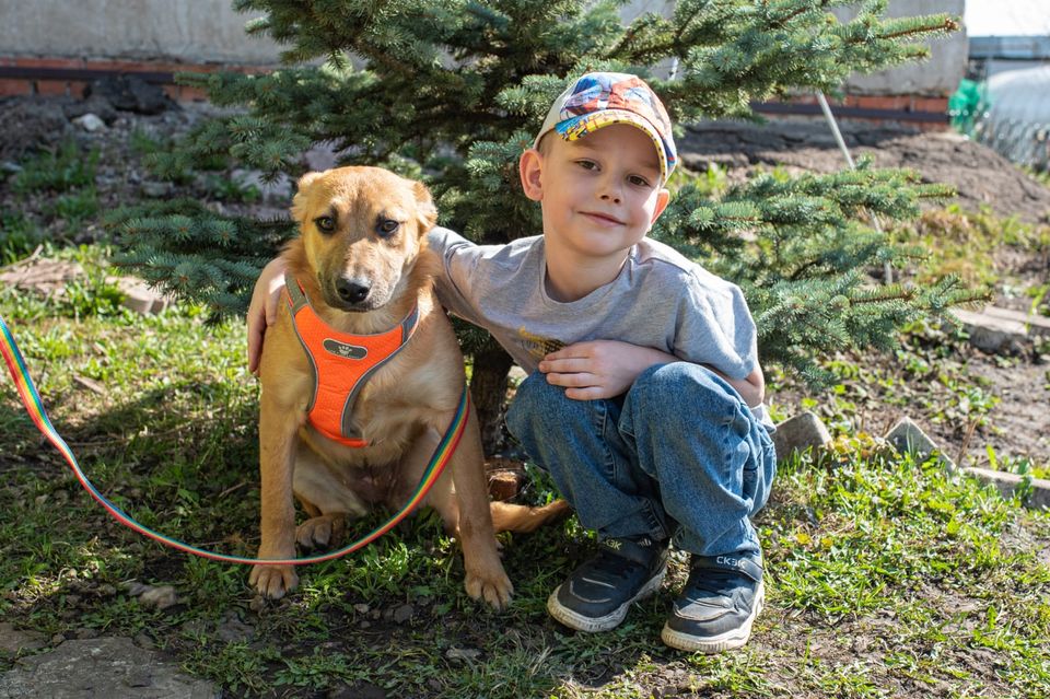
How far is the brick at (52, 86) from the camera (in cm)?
794.5
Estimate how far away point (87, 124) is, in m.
7.484
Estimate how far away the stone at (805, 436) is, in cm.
411.3
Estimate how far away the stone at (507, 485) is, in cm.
376.0
